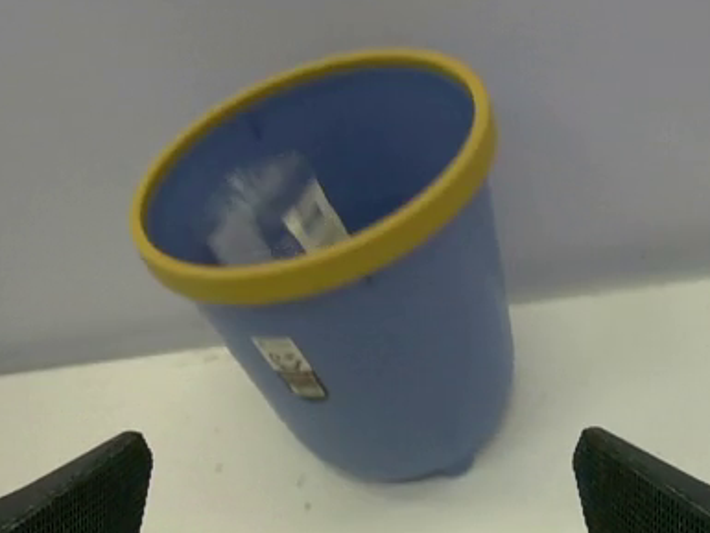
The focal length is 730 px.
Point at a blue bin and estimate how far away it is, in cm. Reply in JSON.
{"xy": [388, 319], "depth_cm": 42.5}
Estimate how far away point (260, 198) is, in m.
0.53
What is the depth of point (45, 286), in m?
0.81
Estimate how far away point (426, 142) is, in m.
0.55
